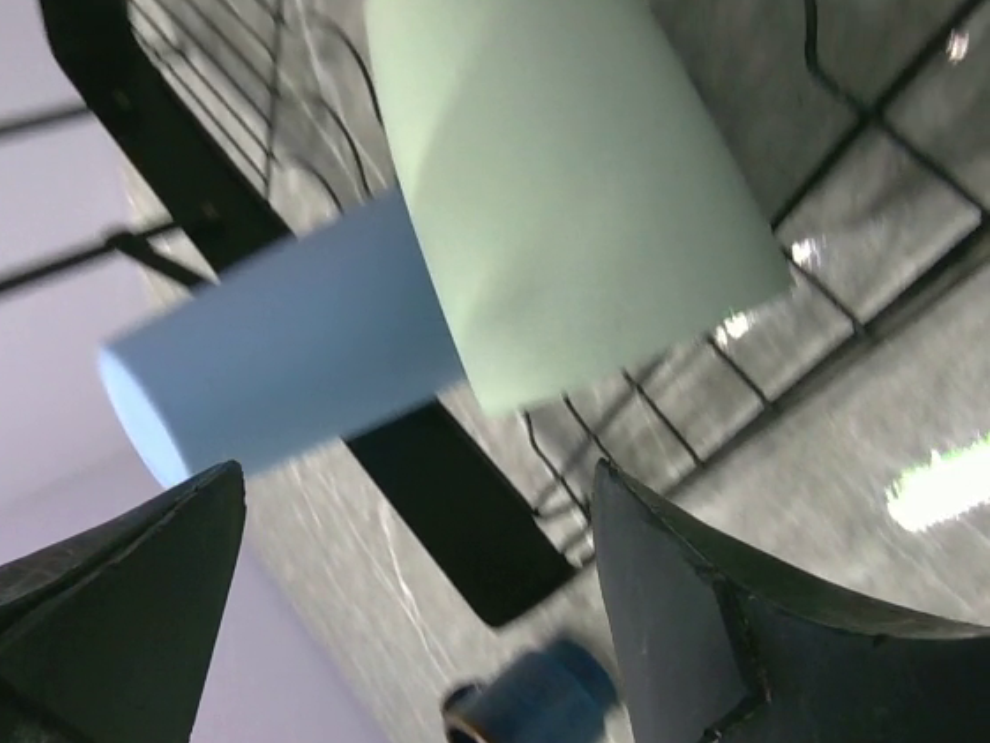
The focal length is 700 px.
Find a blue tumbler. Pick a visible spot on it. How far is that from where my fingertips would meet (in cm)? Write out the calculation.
Where the fingertips would meet: at (414, 483), depth ≈ 14.9 cm
Blue tumbler: at (322, 339), depth ≈ 23.1 cm
Forward = object depth − fingertip depth = 23.1 − 14.9 = 8.2 cm
Right of the fingertips ≈ -3.4 cm
Down from the fingertips ≈ -3.8 cm
Straight-line distance = √(forward² + right² + down²) = √(8.2² + (-3.4)² + (-3.8)²) = 9.7 cm
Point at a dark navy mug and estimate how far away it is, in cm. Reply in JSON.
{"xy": [521, 727], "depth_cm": 34.7}
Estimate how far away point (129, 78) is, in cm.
39.7
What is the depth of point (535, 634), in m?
0.42
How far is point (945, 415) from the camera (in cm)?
18.4
